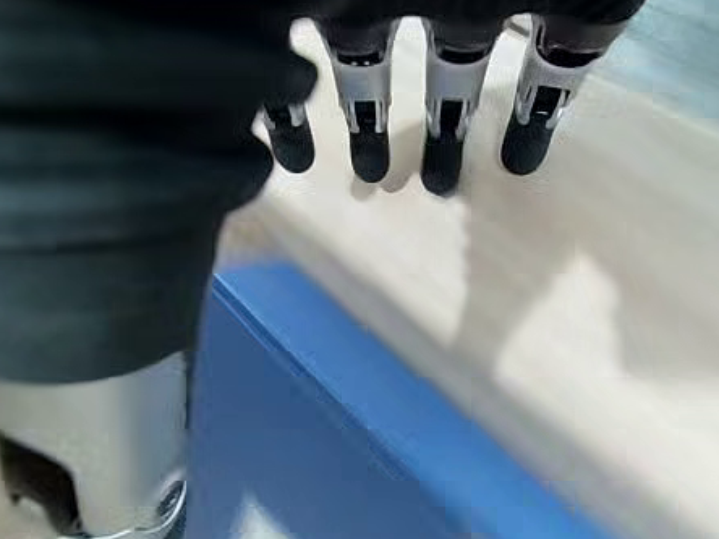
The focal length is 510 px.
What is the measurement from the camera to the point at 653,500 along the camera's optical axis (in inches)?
7.26

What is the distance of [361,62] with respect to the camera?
133 millimetres

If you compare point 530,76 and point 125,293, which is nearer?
point 125,293

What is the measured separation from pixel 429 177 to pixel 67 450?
0.154 meters

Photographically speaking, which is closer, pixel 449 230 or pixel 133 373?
pixel 133 373

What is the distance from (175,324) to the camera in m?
0.061

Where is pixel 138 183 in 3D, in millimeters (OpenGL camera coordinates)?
(-21, 8, -47)

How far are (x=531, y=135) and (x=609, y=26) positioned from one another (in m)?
0.063

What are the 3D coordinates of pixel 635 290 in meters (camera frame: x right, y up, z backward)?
(0.096, -0.007, -0.181)

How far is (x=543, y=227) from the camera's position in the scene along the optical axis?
0.191m

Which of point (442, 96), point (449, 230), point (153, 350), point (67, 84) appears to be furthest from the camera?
point (449, 230)

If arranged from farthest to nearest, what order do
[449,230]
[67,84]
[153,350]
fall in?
[449,230] → [153,350] → [67,84]

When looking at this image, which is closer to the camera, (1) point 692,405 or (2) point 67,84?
(2) point 67,84

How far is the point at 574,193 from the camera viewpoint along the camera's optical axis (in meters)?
0.186

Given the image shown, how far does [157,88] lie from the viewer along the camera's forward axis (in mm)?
44

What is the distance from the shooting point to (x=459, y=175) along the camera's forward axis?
0.627 feet

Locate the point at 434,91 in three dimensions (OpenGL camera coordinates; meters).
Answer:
(0.023, 0.055, -0.159)

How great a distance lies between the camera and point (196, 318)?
6.5 centimetres

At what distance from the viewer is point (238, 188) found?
0.188ft

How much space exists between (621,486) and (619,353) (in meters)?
0.050

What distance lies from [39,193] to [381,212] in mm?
179

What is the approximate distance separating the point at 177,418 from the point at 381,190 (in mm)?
158

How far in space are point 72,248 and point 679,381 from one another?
193 mm
